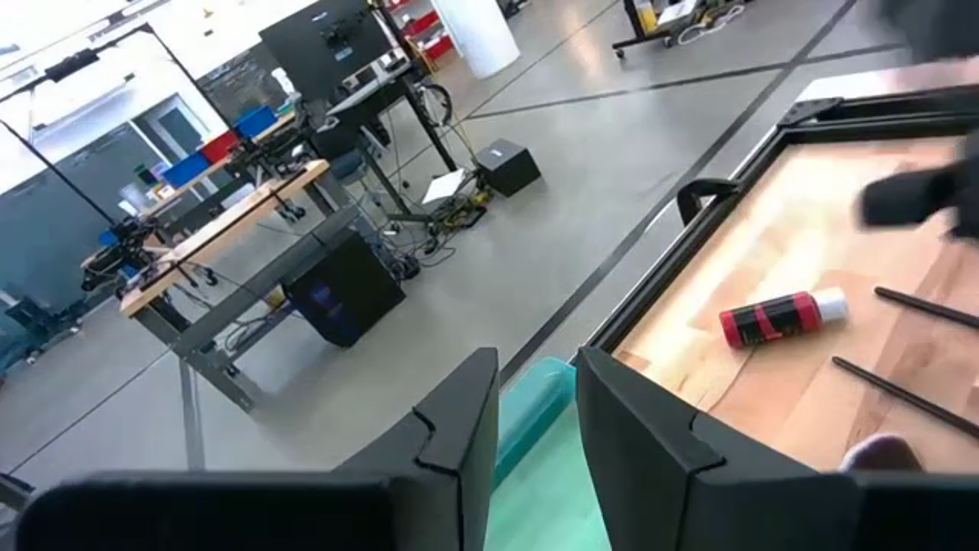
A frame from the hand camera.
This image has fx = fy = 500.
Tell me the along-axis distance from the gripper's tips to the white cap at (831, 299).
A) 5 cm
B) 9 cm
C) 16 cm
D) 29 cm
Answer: D)
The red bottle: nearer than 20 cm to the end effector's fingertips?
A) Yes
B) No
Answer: B)
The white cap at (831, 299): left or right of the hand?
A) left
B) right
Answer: B)
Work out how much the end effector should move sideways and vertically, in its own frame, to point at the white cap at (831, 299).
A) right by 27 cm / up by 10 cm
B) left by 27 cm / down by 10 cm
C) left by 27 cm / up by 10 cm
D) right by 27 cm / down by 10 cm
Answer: D)
